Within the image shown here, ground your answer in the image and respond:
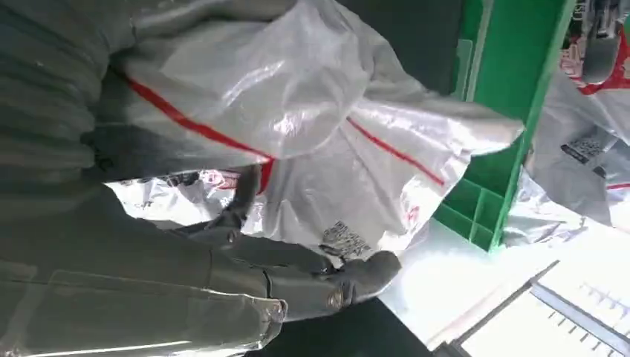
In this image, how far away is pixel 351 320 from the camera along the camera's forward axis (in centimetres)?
25.1

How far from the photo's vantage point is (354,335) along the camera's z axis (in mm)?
241

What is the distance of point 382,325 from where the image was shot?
246mm

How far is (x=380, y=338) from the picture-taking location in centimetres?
23.7

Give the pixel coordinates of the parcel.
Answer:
(298, 112)

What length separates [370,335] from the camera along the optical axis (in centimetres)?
24.0
